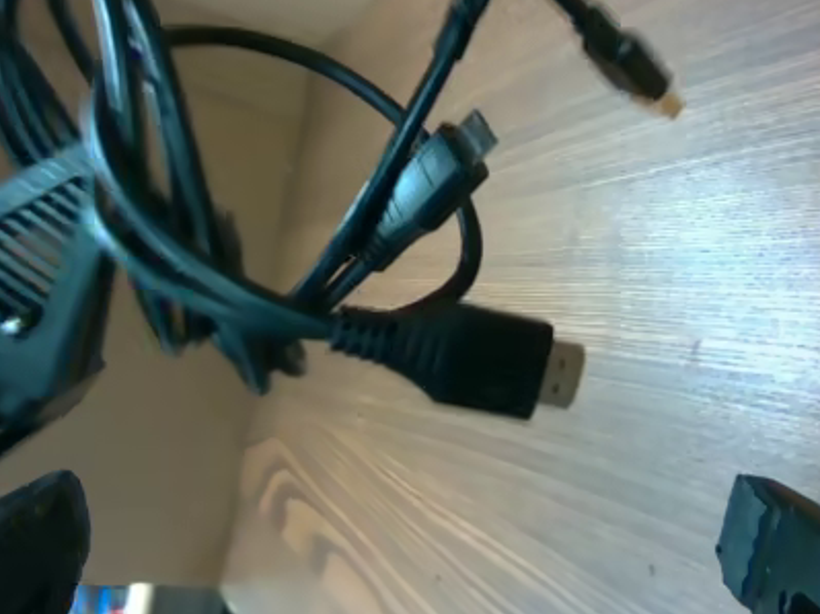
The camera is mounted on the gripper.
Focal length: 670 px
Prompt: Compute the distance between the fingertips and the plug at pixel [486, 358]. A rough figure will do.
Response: 2 in

